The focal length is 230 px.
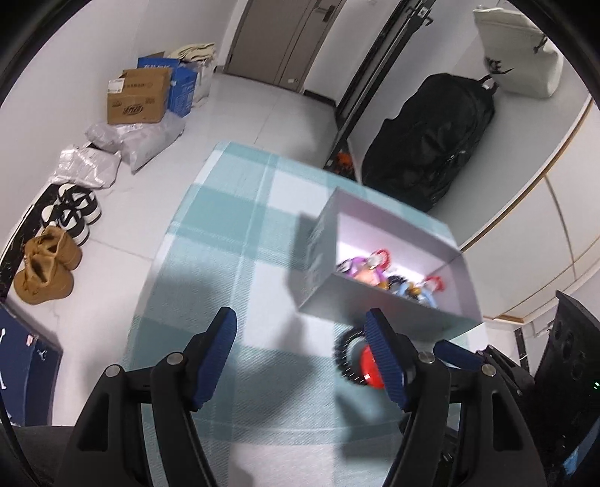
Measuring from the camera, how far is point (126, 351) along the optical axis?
11.1 centimetres

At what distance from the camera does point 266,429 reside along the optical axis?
0.394 ft

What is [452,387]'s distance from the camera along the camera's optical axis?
0.199 ft

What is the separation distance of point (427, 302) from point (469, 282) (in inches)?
2.22

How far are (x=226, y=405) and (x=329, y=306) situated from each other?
10.3cm

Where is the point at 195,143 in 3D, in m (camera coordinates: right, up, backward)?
(-0.492, 0.529, -0.921)

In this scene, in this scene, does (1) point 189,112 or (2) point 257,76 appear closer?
(1) point 189,112

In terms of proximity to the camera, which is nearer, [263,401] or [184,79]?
[263,401]

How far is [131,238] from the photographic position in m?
0.568

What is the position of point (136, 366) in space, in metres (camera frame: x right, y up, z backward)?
(-0.106, -0.072, -0.110)

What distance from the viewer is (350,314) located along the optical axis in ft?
0.573

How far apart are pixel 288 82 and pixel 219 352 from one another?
252.3cm

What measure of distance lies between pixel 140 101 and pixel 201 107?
0.641 m

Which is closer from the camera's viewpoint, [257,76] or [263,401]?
[263,401]

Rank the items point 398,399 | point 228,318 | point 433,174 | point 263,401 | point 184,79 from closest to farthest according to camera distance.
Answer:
1. point 398,399
2. point 228,318
3. point 263,401
4. point 433,174
5. point 184,79

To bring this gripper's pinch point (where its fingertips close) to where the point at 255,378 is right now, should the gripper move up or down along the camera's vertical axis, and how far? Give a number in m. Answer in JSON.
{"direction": "down", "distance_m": 0.050}

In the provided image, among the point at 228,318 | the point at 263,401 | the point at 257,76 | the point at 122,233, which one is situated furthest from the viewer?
the point at 257,76

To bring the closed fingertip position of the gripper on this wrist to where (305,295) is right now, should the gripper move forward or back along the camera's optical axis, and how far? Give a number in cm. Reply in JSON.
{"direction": "forward", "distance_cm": 4.7}

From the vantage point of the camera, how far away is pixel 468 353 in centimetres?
14.8

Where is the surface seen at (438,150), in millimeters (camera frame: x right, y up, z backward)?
(307, 233, -406)

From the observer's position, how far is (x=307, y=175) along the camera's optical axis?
30.6 centimetres

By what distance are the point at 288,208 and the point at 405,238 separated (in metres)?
0.131

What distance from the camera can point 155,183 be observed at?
712 millimetres

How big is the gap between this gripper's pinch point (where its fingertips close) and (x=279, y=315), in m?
0.049

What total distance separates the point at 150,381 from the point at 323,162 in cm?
131.8

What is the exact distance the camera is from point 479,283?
1.892 feet

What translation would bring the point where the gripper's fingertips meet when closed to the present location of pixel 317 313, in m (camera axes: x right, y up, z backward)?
(0.014, -0.012, -0.050)
